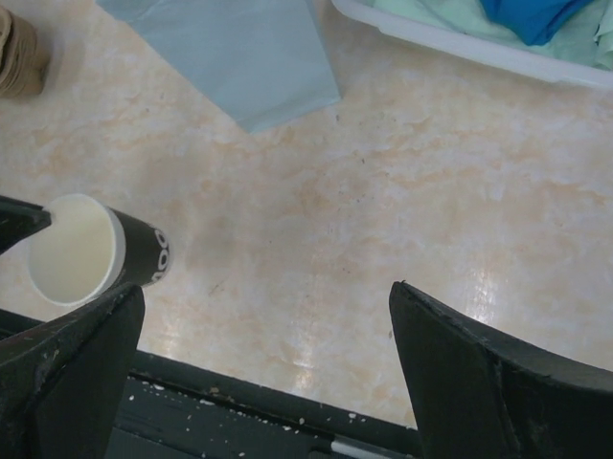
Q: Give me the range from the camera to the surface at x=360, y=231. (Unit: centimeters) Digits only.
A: 44
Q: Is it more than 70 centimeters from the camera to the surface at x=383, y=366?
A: No
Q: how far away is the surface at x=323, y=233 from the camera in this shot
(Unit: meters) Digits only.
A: 0.45
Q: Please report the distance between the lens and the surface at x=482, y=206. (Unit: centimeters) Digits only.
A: 42
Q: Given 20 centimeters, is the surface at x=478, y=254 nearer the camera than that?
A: No
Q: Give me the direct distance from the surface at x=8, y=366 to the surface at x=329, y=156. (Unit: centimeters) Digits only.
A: 40
